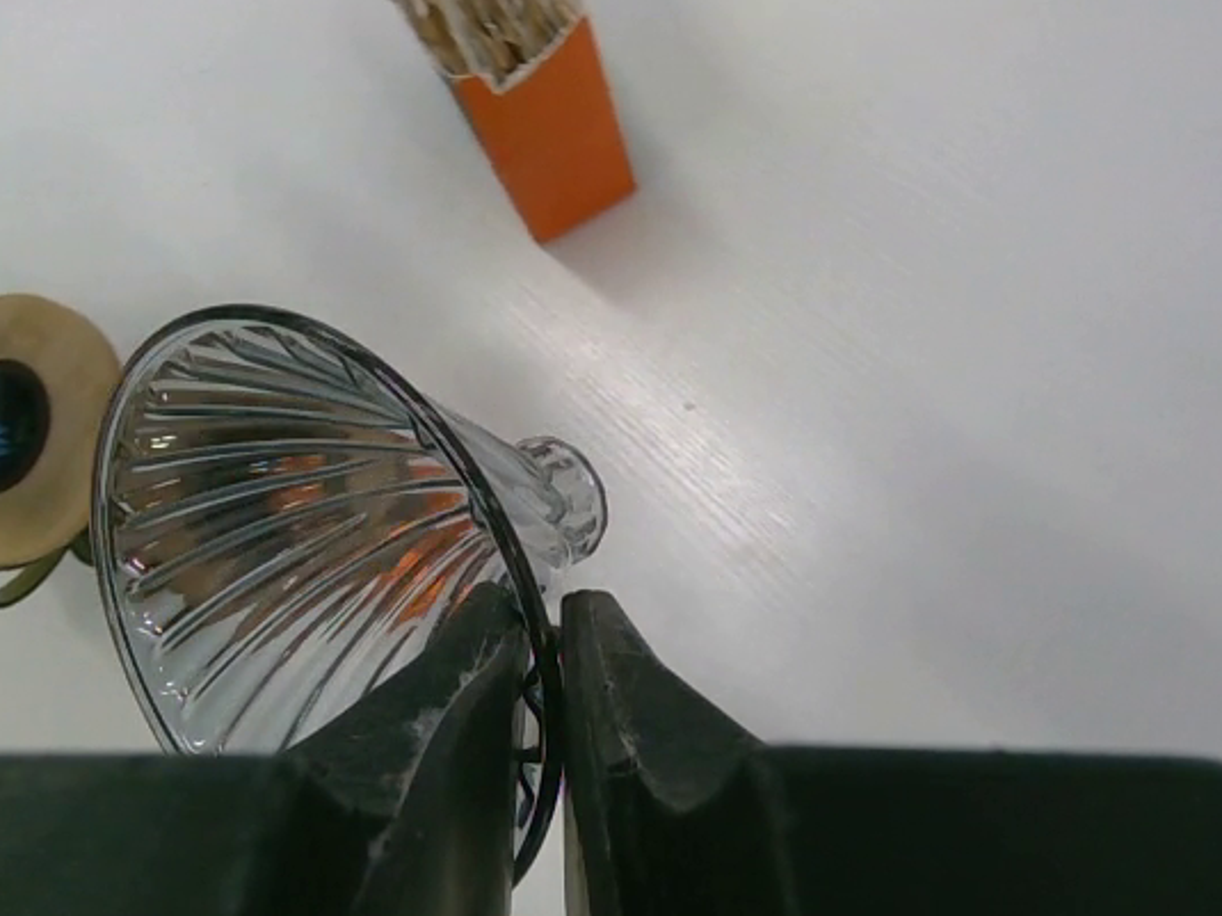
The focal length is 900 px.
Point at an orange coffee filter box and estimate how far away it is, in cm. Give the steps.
Pixel: (496, 12)
Edge pixels: (455, 92), (581, 10)
Apparent size = sqrt((581 - 455)**2 + (92 - 10)**2) = 150 px
Physical size ~ 5.1 cm
Depth = focal length * physical size / apparent size = 900 * 5.1 / 150 = 30.6 cm
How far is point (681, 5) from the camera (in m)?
0.436
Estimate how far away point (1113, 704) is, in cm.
34.7
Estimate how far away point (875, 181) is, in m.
0.399
